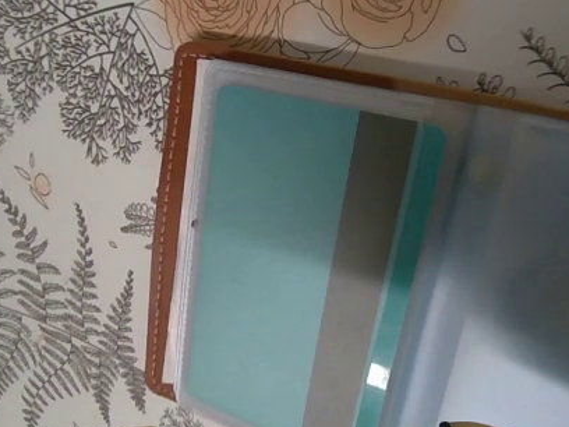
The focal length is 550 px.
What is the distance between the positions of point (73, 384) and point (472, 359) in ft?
0.473

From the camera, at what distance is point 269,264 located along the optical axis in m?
0.133

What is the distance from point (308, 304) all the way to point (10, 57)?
0.126m

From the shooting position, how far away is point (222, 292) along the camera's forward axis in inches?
5.53

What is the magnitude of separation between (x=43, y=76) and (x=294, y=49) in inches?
3.40

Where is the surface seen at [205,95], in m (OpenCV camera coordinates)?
(-0.019, -0.029, 0.135)

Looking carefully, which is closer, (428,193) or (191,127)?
(428,193)

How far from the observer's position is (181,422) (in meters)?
0.172

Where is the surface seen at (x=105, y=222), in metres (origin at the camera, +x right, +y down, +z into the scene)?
(-0.056, 0.003, 0.171)

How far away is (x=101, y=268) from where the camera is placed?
175 mm

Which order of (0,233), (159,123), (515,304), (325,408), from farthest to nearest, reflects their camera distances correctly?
(0,233) → (159,123) → (325,408) → (515,304)

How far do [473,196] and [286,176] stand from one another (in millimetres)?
42

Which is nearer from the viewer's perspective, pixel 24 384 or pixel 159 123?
pixel 159 123

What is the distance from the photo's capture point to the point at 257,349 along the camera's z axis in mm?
138

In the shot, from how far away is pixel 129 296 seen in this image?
172mm

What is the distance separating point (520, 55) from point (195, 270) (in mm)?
92

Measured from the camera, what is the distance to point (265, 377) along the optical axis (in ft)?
0.455

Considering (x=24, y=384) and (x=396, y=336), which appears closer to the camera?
(x=396, y=336)

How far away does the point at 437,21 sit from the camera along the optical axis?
11.5 centimetres

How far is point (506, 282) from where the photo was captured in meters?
0.107

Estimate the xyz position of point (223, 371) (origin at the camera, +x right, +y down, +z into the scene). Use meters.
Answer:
(-0.016, 0.042, 0.144)

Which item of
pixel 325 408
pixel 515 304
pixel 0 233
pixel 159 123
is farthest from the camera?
pixel 0 233
